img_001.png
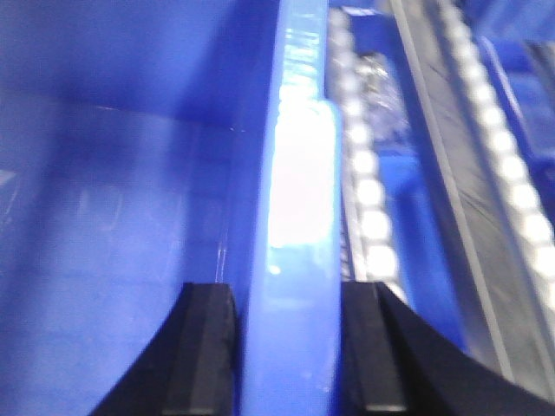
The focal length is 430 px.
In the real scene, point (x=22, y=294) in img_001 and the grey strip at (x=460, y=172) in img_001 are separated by 358 millimetres, point to point.
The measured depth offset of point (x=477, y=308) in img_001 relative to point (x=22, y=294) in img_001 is 65 millimetres.
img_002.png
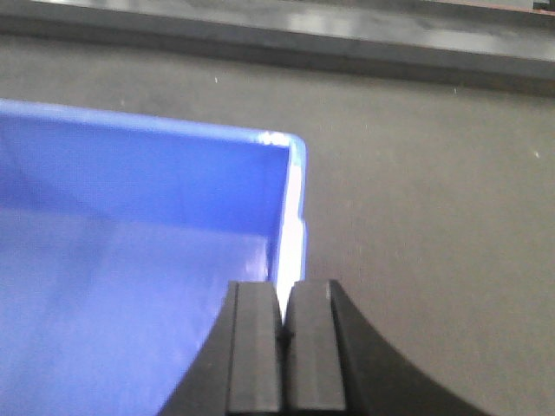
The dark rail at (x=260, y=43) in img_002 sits 849 millimetres from the camera.
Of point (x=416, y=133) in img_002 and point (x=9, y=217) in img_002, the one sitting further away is point (x=416, y=133) in img_002.
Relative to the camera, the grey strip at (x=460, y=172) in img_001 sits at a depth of 394 millimetres.
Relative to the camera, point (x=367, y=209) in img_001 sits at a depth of 384 millimetres.
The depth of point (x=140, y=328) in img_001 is 254 millimetres.
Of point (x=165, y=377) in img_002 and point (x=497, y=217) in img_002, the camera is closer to point (x=165, y=377) in img_002.
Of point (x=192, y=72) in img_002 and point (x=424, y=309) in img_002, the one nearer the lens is point (x=424, y=309) in img_002.
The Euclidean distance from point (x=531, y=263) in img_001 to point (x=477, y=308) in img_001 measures 71 millimetres.
